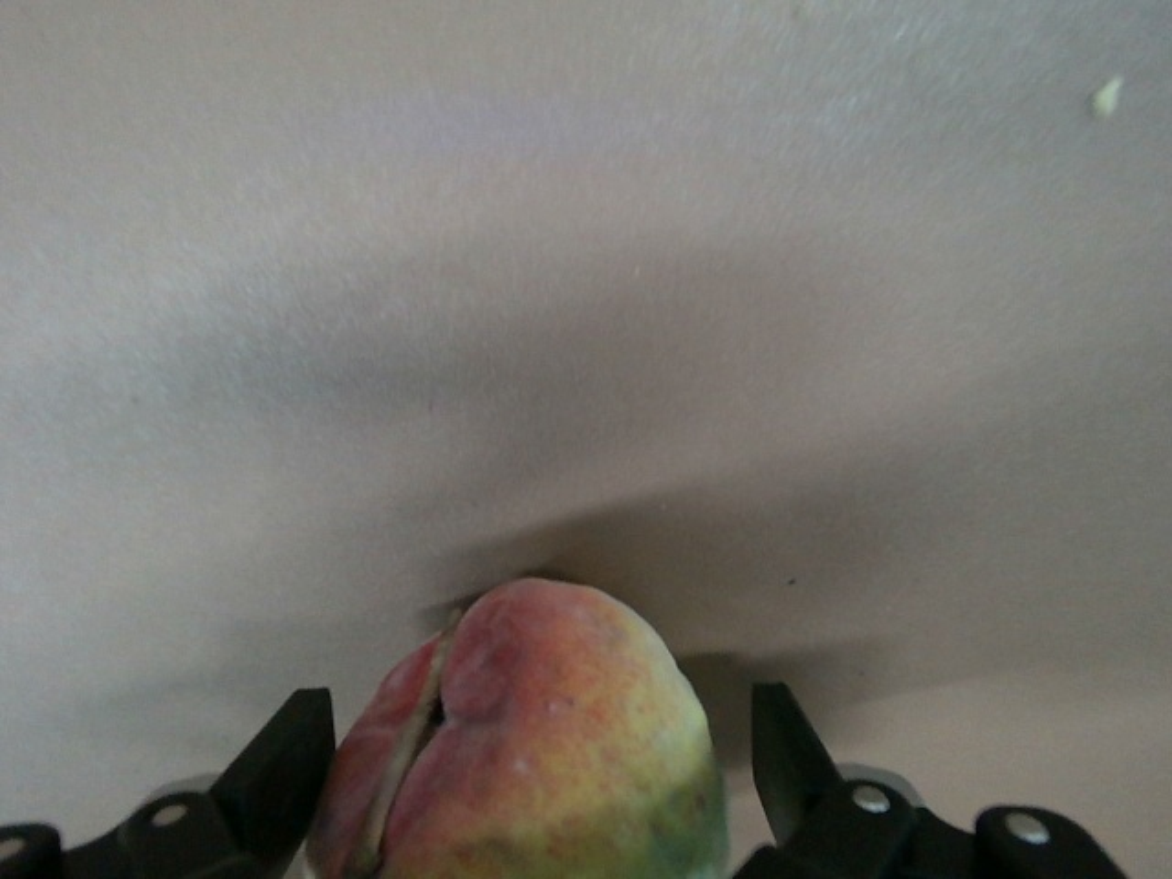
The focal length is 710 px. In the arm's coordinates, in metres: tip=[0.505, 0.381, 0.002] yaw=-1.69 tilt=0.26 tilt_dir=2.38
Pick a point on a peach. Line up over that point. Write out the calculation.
Peach: at (555, 759)
Where the gripper would land: (544, 699)
Offset right in the image ≈ 0.012 m
Offset up in the image ≈ 0.027 m, ignoring height (the point only appears below the landing spot because of the viewpoint)
Image right, in the arm's axes = (cos(yaw), sin(yaw)) = (cos(-1.69), sin(-1.69)) = (-0.119, -0.993)
Image up, in the arm's axes = (-sin(yaw), cos(yaw)) = (0.993, -0.119)
Move = offset right × image right + offset up × image up = 0.012 × (-0.119, -0.993) + 0.027 × (0.993, -0.119) = (0.025, -0.015) m
Goal = tip + move = (0.505, 0.381) + (0.025, -0.015) = (0.530, 0.366) m
Length of the move = √(0.025² + (-0.015)²) = 0.029 m
Lined up already (within 0.02 m)? 0.029 ≥ 0.02, so no
